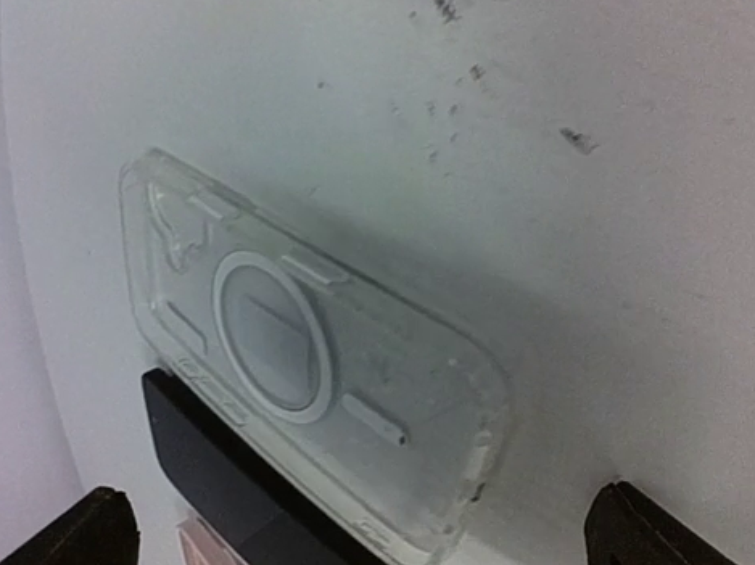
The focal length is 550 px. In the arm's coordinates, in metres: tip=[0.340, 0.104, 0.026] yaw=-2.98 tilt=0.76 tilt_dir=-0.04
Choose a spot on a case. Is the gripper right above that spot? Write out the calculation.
Case: pixel (372, 404)
Going straight down, the gripper lands at: (465, 441)
Error right in the picture ≈ -0.028 m
Error up in the picture ≈ -0.003 m
Picture right, in the arm's axes = (cos(yaw), sin(yaw)) = (cos(-2.98), sin(-2.98)) = (-0.987, -0.161)
Picture up, in the arm's axes = (-sin(yaw), cos(yaw)) = (0.161, -0.987)
Move = error right × picture right + error up × picture up = -0.028 × (-0.987, -0.161) + (-0.003) × (0.161, -0.987) = (0.027, 0.007) m
Goal = tip + move = (0.340, 0.104) + (0.027, 0.007) = (0.367, 0.111) m
Length of the move = √(0.027² + 0.007²) = 0.028 m
Lined up (within 0.02 m)? 0.028 ≥ 0.02, so no
